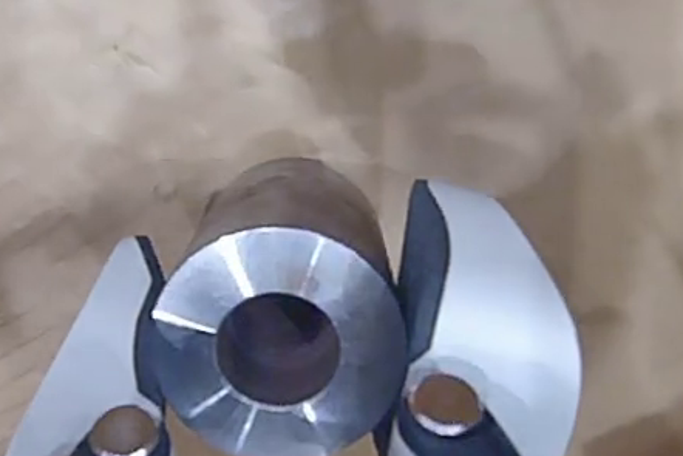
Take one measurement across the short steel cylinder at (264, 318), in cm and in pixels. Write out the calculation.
Physical size ~ 3.4 cm
Opposite edges: (157, 345), (389, 287)
Size in pixels = sqrt((389 - 157)**2 + (345 - 287)**2) = 239 px
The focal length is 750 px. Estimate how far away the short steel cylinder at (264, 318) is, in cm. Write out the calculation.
Distance from the camera = focal length * physical size / size in pixels = 750 * 3.4 / 239 = 10.7 cm
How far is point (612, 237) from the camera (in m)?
0.167
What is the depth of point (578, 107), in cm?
15.3
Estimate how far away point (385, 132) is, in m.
0.155
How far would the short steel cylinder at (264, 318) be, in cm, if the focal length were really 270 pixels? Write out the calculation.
Distance from the camera = focal length * physical size / size in pixels = 270 * 3.4 / 239 = 3.8 cm
